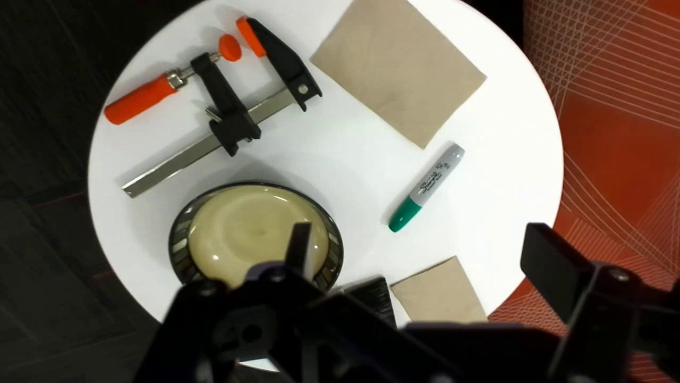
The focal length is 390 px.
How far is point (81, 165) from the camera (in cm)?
124.9
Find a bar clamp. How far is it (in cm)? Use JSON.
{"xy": [234, 125], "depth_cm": 41.8}
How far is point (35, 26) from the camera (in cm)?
104.6
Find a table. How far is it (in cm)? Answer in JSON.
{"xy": [330, 153], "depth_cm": 46.2}
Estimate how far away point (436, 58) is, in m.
0.42
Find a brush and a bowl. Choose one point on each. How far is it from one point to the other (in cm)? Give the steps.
Brush: at (378, 298), depth ≈ 57.4 cm
Bowl: at (249, 223), depth ≈ 48.8 cm
Gap in the image plane ≈ 20.6 cm
Depth gap = 57.4 − 48.8 = 8.6 cm
Distance = √(gap in the image plane² + depth gap²) = √(20.6² + 8.6²) = 22.3 cm
